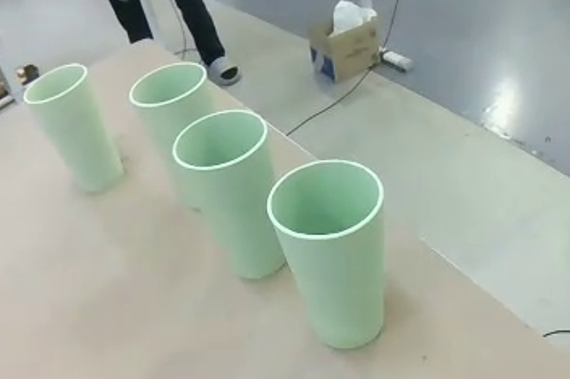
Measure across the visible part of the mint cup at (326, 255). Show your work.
True size ≈ 7.4 cm
Edges: (285, 255), (382, 255)
Apparent size = 382 - 285 = 97 px
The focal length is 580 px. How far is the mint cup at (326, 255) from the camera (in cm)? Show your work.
Distance = focal length · true size / apparent size = 580 · 7.4 / 97 = 44.2 cm
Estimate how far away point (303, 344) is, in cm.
53.6
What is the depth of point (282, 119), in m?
2.418
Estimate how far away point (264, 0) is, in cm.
336.2
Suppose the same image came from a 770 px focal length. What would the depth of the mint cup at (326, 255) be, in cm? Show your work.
Distance = focal length · true size / apparent size = 770 · 7.4 / 97 = 58.7 cm
